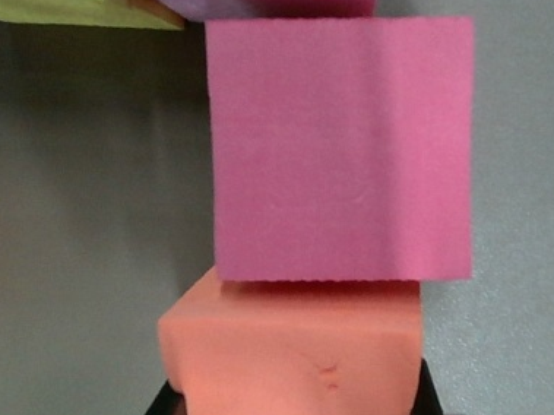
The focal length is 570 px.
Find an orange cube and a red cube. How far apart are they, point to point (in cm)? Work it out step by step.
Orange cube: at (294, 409), depth ≈ 12.8 cm
Red cube: at (339, 149), depth ≈ 12.7 cm
Offset across the image ≈ 6.0 cm
Depth offset = 12.8 − 12.7 = 0.1 cm
Total distance = √(offset across the image² + depth offset²) = √(6.0² + 0.1²) = 6.0 cm
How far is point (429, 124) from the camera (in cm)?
12.5
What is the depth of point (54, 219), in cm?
19.3
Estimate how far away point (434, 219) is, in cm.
12.8
